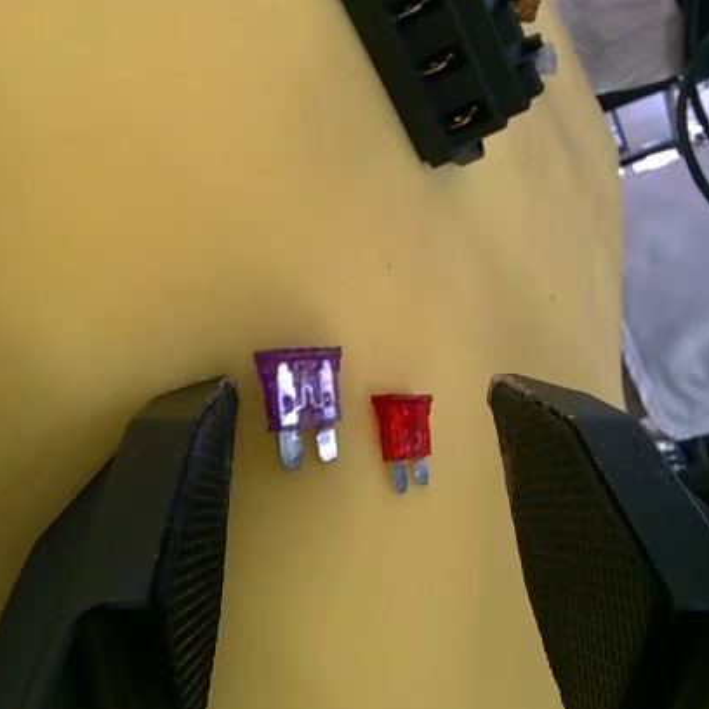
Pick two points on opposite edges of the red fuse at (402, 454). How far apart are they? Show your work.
Actual size: about 1.8 cm
Endpoints: (402, 395), (402, 492)
Apparent size = 492 - 395 = 97 px
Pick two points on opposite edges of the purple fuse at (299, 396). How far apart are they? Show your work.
Actual size: about 1.9 cm
Endpoints: (297, 348), (302, 462)
Apparent size = sqrt((302 - 297)^2 + (462 - 348)^2) = 114 px
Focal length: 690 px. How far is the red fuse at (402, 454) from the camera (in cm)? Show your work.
Depth = focal length * actual size / apparent size = 690 * 1.8 / 97 = 12.8 cm
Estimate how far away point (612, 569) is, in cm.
6.2
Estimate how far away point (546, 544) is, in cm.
7.8
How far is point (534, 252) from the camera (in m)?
0.251
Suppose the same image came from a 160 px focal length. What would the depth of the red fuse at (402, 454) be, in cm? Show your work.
Depth = focal length * actual size / apparent size = 160 * 1.8 / 97 = 3.0 cm
